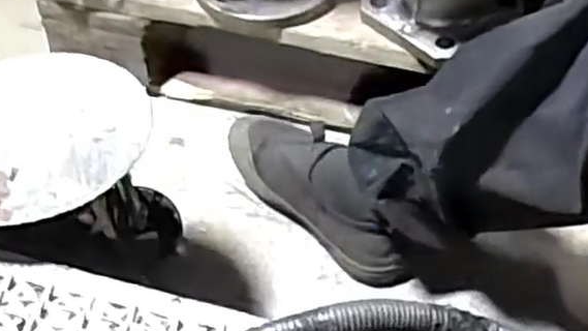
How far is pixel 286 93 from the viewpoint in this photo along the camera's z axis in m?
0.890

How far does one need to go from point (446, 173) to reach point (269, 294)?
261 mm

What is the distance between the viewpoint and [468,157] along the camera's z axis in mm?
539

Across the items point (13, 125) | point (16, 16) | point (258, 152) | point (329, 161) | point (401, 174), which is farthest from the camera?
point (16, 16)

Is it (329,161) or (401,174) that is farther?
(329,161)

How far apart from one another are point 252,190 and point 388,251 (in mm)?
177

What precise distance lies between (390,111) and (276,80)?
35.2cm

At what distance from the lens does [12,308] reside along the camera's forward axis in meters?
0.502

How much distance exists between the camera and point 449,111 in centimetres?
53.8

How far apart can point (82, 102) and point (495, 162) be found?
29.6 cm

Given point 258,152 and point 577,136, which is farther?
point 258,152

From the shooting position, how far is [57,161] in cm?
52.6

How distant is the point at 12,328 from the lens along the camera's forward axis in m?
0.493

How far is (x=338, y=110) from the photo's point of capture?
34.98 inches

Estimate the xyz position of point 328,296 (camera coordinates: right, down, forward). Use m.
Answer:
(0.033, 0.126, 0.754)

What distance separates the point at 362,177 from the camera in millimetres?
654

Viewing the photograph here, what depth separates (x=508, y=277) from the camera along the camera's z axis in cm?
74.5

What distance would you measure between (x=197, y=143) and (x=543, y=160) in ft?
1.530

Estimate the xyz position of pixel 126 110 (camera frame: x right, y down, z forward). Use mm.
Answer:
(-119, -39, 552)

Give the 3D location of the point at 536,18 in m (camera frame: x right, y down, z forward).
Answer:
(0.154, -0.093, 0.489)

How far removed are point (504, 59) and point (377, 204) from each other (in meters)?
0.199

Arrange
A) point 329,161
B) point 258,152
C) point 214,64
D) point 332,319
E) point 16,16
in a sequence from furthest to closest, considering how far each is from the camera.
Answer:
1. point 16,16
2. point 214,64
3. point 258,152
4. point 329,161
5. point 332,319

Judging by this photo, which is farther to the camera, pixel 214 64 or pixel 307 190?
pixel 214 64
